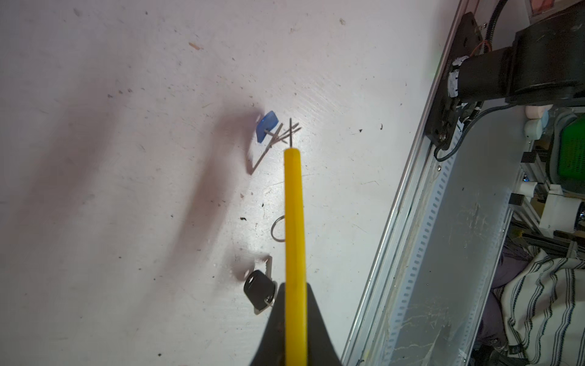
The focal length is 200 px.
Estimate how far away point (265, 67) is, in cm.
18.0
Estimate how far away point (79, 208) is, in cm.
13.1
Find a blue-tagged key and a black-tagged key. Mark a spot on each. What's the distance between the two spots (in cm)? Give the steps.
Blue-tagged key: at (266, 127), depth ≈ 18.3 cm
Black-tagged key: at (258, 290), depth ≈ 18.4 cm
Difference in the image plane ≈ 13.7 cm
Depth difference = 18.4 − 18.3 = 0.1 cm
Total distance = √(difference in the image plane² + depth difference²) = √(13.7² + 0.1²) = 13.7 cm
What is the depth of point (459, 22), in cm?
32.6
